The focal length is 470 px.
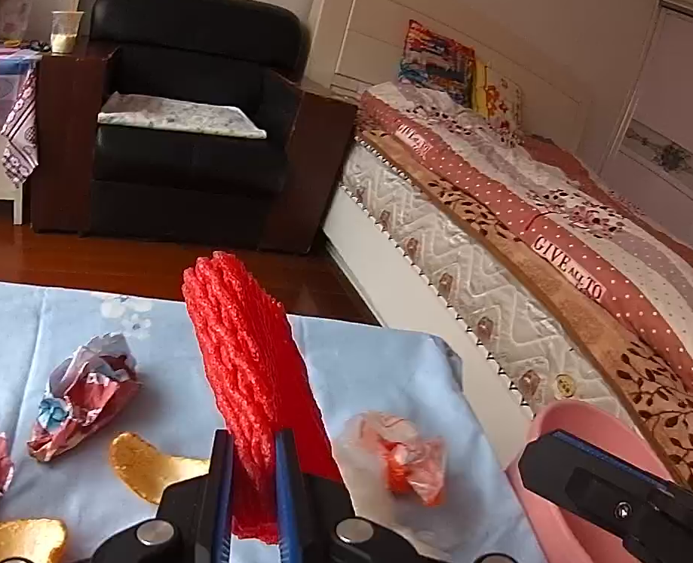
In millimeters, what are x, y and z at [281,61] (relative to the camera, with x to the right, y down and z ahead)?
(-218, -865, 1666)

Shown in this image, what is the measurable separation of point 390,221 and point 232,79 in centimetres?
84.1

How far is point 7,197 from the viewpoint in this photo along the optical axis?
110.9 cm

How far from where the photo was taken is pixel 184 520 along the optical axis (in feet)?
0.26

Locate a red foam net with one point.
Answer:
(248, 365)

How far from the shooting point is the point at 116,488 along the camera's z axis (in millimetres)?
216

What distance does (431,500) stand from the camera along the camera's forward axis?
26.2cm

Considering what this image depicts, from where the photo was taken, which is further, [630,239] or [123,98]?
[123,98]

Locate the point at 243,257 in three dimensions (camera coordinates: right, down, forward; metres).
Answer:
(-0.321, -0.077, 1.432)

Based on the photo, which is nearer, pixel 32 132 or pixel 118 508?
pixel 118 508

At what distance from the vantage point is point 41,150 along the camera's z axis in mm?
1025

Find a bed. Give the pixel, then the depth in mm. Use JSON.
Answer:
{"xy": [597, 267], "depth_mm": 760}

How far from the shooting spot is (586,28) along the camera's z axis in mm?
2240

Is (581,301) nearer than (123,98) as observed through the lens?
Yes

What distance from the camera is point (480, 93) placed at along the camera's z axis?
199.7 centimetres

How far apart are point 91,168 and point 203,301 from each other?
121.0 centimetres

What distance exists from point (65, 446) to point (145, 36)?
1624mm

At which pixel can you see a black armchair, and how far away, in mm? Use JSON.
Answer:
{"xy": [191, 117], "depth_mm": 1252}

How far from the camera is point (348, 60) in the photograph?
5.919 feet

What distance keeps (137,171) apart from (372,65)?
45.46 inches
